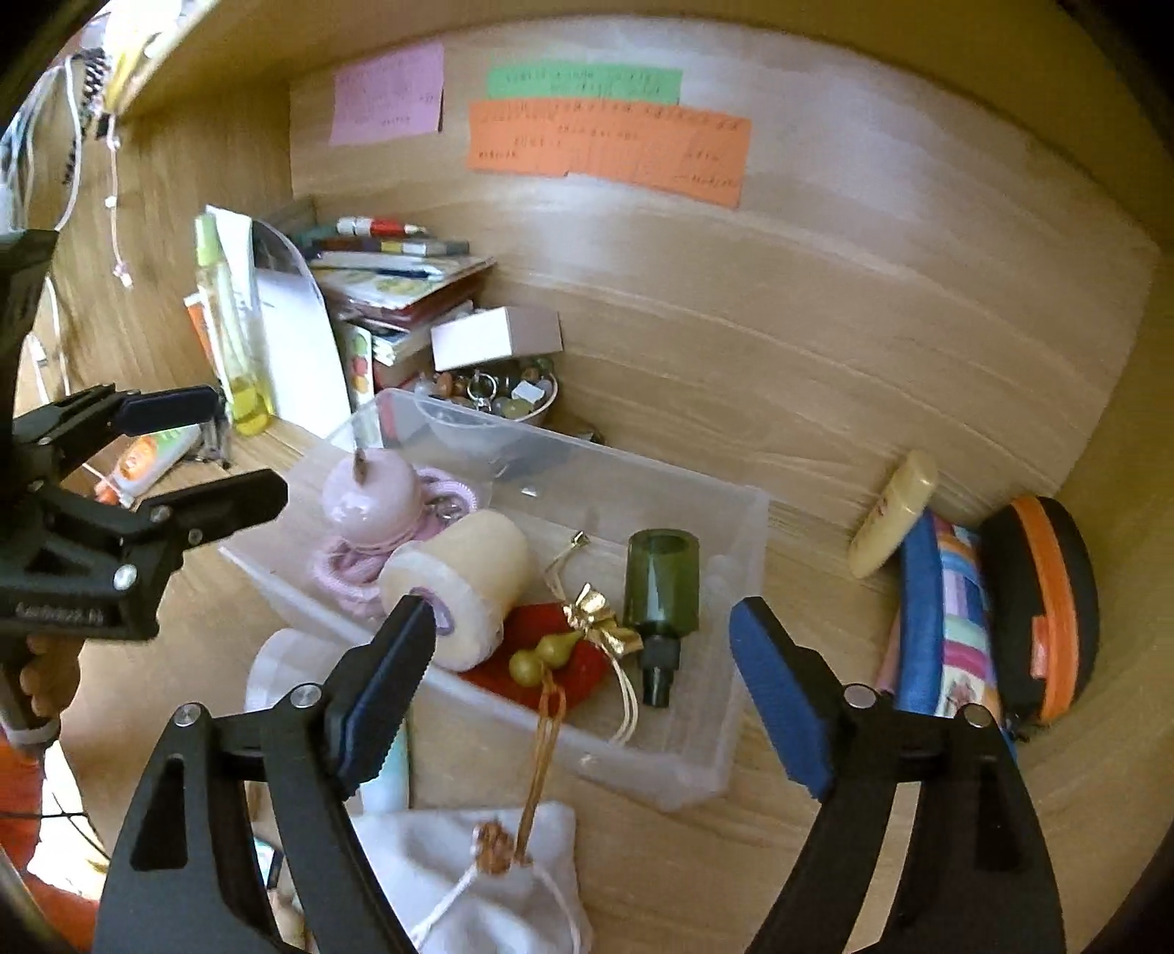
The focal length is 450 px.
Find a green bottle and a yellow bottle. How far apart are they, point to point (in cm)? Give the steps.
Green bottle: at (662, 588), depth ≈ 22.7 cm
Yellow bottle: at (910, 488), depth ≈ 23.4 cm
Offset across the image ≈ 17.7 cm
Depth offset = 23.4 - 22.7 = 0.7 cm
Distance = √(offset across the image² + depth offset²) = √(17.7² + 0.7²) = 17.7 cm
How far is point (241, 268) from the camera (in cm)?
21.8
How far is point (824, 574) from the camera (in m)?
0.296
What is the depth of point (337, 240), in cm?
31.3
